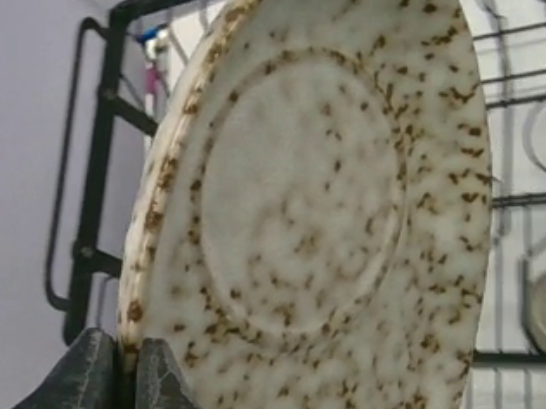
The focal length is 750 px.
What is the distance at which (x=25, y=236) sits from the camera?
1.939 ft

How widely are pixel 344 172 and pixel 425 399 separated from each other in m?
0.071

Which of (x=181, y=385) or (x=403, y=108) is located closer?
(x=181, y=385)

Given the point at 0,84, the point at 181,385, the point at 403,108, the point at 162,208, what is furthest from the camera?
the point at 0,84

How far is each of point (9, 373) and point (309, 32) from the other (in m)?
0.466

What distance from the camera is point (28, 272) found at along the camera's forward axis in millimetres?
587

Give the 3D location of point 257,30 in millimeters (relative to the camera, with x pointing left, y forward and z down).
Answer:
(4, 152, -34)

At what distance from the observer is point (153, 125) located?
46.7 cm

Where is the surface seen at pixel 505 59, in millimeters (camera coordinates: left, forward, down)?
(-162, 578, -102)

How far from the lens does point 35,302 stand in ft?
1.921

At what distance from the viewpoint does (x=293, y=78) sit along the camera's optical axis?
162 mm

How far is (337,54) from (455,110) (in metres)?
0.036

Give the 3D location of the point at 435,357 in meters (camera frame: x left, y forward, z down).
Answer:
(-0.042, 0.205, 0.041)

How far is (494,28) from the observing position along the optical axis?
603mm

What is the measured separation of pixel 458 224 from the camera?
0.199m

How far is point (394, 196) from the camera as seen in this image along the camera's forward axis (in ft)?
0.619

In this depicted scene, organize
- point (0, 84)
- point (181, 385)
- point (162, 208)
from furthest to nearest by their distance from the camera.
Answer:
point (0, 84) → point (162, 208) → point (181, 385)

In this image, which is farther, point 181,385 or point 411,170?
point 411,170

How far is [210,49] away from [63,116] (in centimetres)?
56.5

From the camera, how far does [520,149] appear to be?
556mm

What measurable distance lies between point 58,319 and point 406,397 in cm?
45.9

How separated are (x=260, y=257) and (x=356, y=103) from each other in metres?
0.042
